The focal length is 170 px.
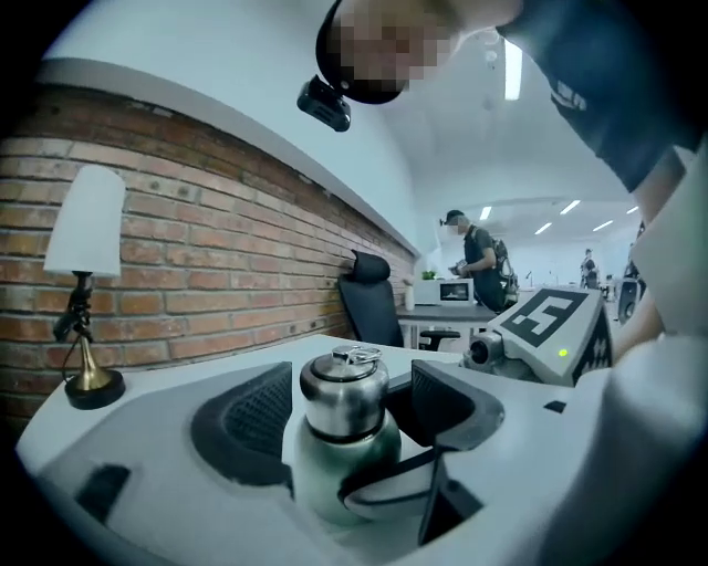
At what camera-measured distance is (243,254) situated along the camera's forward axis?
1.512ft

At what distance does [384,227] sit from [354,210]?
1.060 feet

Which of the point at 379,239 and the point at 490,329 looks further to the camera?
the point at 379,239

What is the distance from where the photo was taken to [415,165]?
2365 millimetres

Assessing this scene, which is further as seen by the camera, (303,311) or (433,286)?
(433,286)

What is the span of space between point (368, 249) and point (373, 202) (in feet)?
1.09

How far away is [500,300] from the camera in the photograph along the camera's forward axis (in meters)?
1.24

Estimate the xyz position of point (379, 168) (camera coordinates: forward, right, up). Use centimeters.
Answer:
(113.8, 19.1, 91.9)

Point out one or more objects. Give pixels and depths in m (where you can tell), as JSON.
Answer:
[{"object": "black office chair", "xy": [371, 293], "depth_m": 0.910}, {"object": "person", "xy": [478, 258]}]

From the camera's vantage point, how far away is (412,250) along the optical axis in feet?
6.67

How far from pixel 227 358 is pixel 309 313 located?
359 mm

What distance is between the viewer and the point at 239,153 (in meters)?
0.41

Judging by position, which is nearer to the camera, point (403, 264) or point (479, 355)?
point (479, 355)

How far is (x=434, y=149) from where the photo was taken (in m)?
2.08

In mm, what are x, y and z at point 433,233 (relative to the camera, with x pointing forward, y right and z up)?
(2350, 1182, 799)

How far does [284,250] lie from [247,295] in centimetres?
22.0

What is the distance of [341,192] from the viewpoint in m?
0.78

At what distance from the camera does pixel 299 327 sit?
63.2 cm
